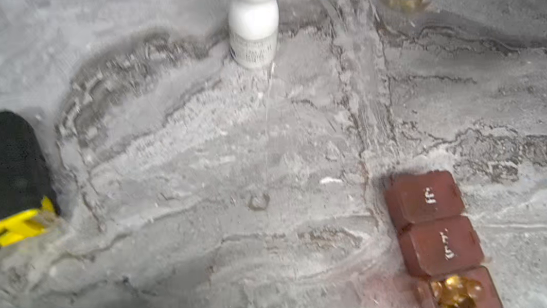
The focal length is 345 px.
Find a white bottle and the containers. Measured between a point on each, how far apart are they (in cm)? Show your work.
White bottle: at (253, 6), depth ≈ 21.5 cm
Containers: at (453, 279), depth ≈ 19.6 cm
Difference across the image ≈ 19.2 cm
Depth difference = 21.5 − 19.6 = 1.9 cm
Total distance = √(difference across the image² + depth difference²) = √(19.2² + 1.9²) = 19.3 cm
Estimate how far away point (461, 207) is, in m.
0.21
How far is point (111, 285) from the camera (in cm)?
19.8
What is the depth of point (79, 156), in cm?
22.5
